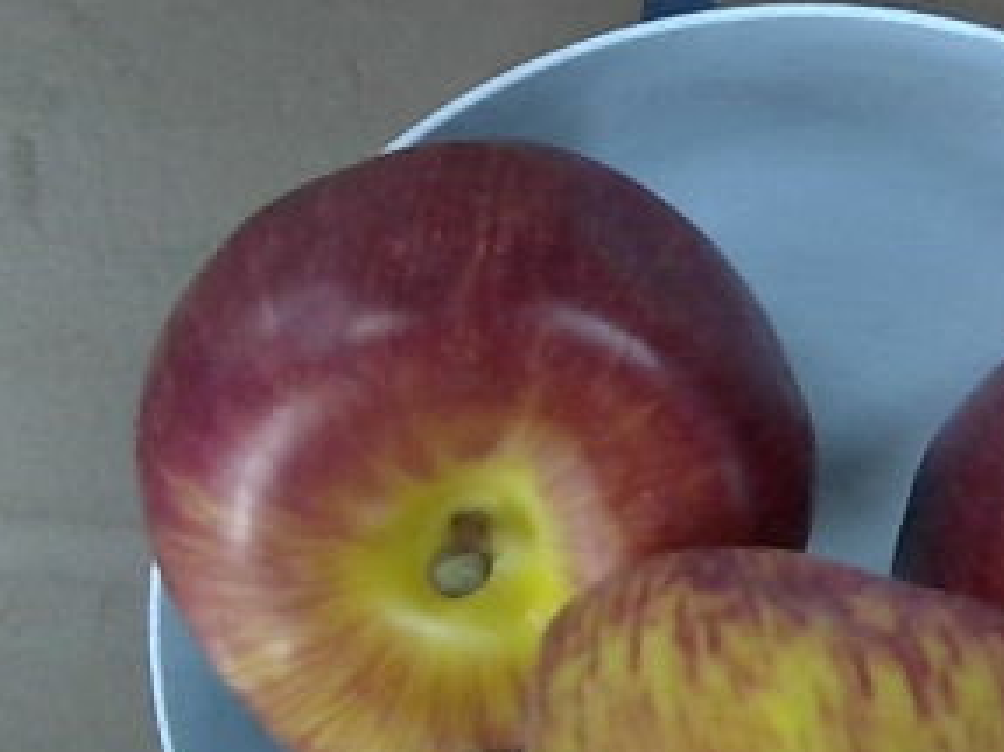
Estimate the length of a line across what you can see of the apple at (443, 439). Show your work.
Actual span ≈ 7.1 cm
Edges: (186, 622), (714, 247)
Span in the image = √((714 − 186)² + (622 − 247)²) = 648 px
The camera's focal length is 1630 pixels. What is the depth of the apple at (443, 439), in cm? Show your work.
Depth = focal length × actual span / span in the image = 1630 × 7.1 / 648 = 17.9 cm
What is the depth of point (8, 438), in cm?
24.3
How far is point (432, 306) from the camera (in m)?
0.169
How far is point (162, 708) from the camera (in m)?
0.228
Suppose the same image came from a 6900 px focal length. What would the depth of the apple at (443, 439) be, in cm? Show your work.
Depth = focal length × actual span / span in the image = 6900 × 7.1 / 648 = 75.6 cm
